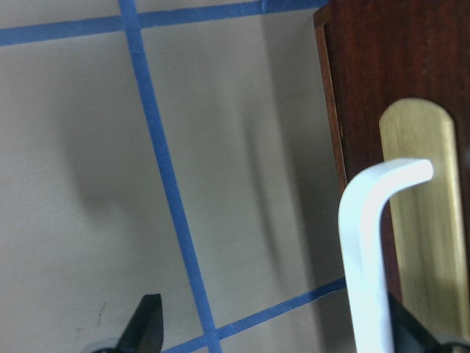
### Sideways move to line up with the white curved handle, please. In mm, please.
right: 38

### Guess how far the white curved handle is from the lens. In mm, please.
131

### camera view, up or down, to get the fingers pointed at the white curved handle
up

